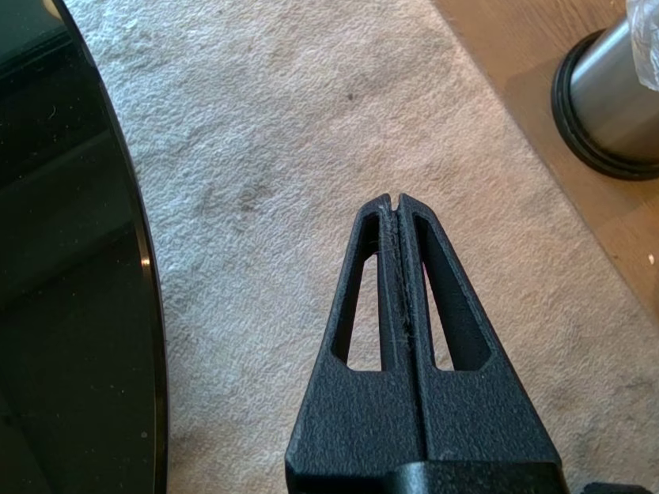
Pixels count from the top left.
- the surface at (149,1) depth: 29.5 inches
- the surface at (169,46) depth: 29.1 inches
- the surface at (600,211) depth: 27.6 inches
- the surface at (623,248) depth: 27.3 inches
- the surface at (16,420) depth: 9.5 inches
